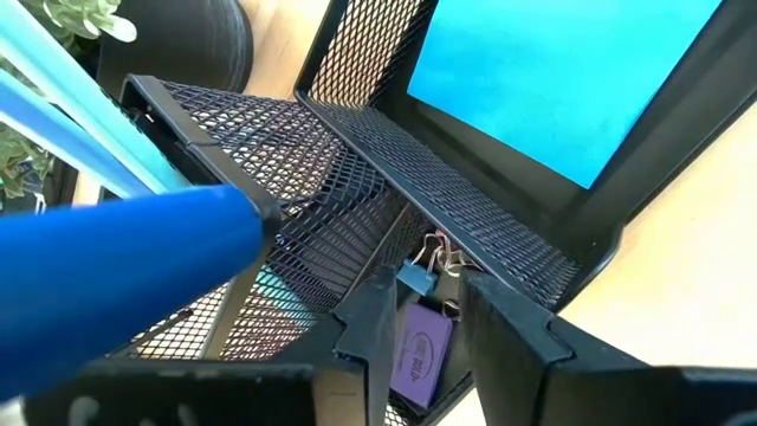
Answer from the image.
How far forward must the end effector still travel before its fingertips draw even with the small blue clip?
(1) 27 mm (2) 44 mm (3) 72 mm
(2) 44 mm
Within 50 mm, is the end effector aimed at the small blue clip?
(1) Yes (2) No
(1) Yes
